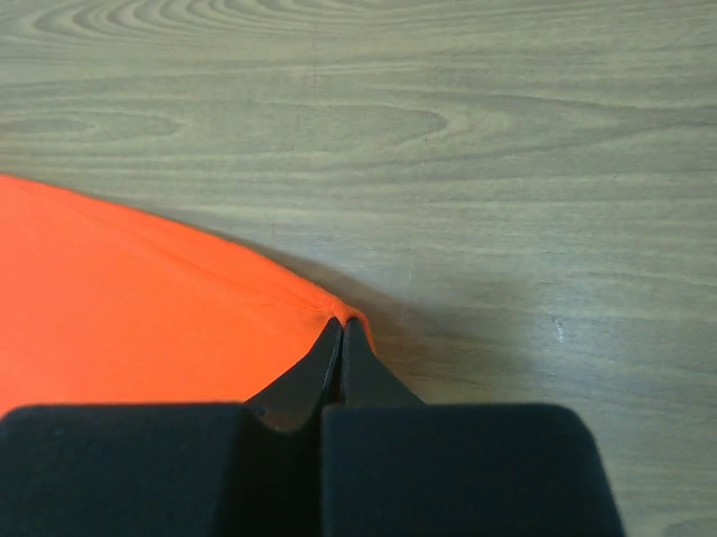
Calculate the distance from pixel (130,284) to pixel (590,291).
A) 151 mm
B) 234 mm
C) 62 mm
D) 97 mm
B
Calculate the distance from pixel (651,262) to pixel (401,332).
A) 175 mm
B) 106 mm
B
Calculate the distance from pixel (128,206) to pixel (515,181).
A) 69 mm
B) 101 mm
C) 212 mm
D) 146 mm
C
